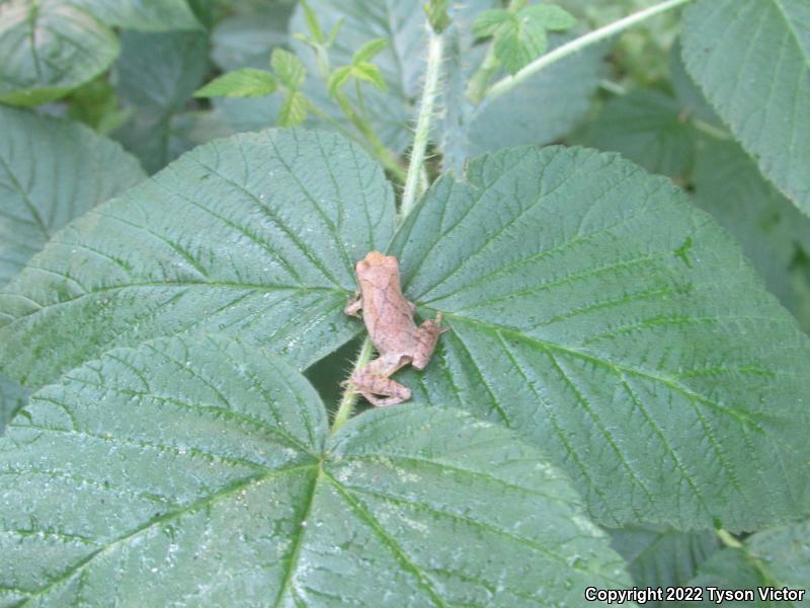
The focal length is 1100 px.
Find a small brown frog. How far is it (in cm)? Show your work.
Position in the image: (388, 330)
Edge pixels: (378, 251), (394, 403)
Span in pixels = sqrt((394 - 378)^2 + (403 - 251)^2) = 153 px
Real span ≈ 2.4 cm
Depth = focal length * real span / span in pixels = 1100 * 2.4 / 153 = 17.3 cm
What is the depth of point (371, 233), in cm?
18.6
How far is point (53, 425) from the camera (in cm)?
15.9
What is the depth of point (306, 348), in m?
0.175
